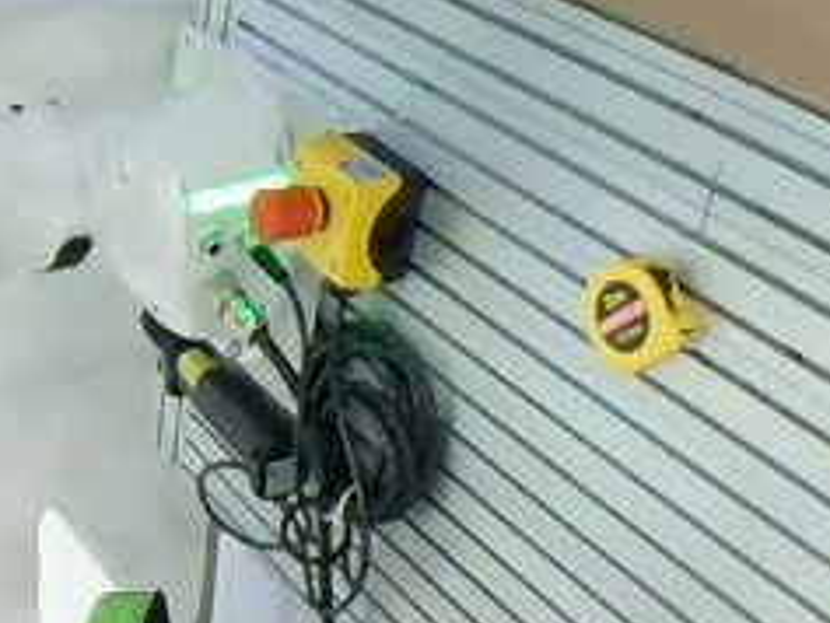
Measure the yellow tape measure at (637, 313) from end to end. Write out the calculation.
Real span ≈ 6.0 cm
Opposite edges: (612, 263), (662, 363)
Span in pixels = √((662 - 612)² + (363 - 263)²) = 112 px
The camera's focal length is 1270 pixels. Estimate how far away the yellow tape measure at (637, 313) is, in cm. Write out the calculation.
Depth = focal length × real span / span in pixels = 1270 × 6.0 / 112 = 68.0 cm
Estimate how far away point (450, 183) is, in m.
0.812
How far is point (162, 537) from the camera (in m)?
2.535
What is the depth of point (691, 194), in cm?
66.8
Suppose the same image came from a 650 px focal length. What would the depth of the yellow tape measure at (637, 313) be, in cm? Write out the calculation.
Depth = focal length × real span / span in pixels = 650 × 6.0 / 112 = 34.8 cm
